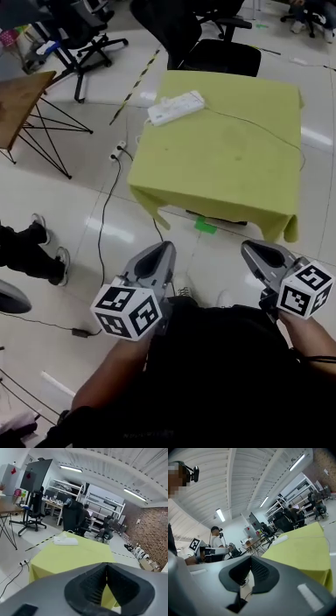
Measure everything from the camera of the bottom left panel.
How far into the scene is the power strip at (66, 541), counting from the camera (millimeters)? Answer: Approximately 674 mm.
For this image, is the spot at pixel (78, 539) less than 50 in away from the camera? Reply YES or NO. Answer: YES
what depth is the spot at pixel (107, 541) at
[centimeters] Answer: That's 299.8 cm.
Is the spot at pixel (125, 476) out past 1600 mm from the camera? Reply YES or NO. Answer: YES
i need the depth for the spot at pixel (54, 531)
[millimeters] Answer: Close to 2471 mm.
